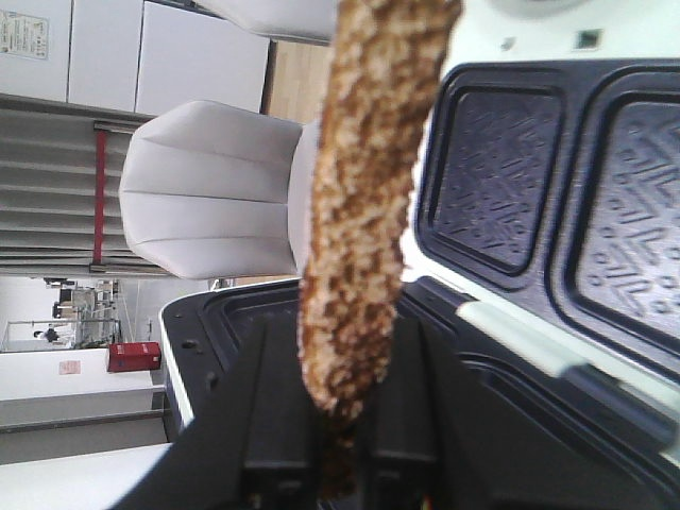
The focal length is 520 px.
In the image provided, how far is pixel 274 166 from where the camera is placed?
153.0 cm

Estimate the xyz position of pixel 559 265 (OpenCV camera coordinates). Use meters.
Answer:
(0.116, 0.018, 0.278)

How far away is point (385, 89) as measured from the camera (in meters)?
0.067

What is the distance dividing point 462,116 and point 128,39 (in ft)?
9.068

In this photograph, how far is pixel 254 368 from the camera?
0.091m

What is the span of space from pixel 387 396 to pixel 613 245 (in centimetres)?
20.8

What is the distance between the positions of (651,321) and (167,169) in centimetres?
137.9

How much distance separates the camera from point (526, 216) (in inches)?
11.86

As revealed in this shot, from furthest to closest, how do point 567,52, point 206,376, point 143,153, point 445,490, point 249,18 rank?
point 143,153 → point 249,18 → point 567,52 → point 206,376 → point 445,490

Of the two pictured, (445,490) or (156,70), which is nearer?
(445,490)

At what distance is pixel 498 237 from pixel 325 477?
251mm

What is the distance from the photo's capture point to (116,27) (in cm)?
264.9

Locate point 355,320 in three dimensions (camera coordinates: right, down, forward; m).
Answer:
(0.002, 0.014, 0.082)

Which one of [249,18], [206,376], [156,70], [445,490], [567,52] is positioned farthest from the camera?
[156,70]

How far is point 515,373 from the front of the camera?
256mm

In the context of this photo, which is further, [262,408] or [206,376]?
[206,376]

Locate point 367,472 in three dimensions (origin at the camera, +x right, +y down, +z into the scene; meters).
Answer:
(0.004, 0.037, 0.081)

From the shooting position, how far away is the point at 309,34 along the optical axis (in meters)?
0.990

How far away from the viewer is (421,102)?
0.069 meters

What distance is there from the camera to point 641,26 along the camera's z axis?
0.244 meters

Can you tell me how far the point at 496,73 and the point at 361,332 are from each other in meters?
0.284

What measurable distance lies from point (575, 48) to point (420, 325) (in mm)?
231
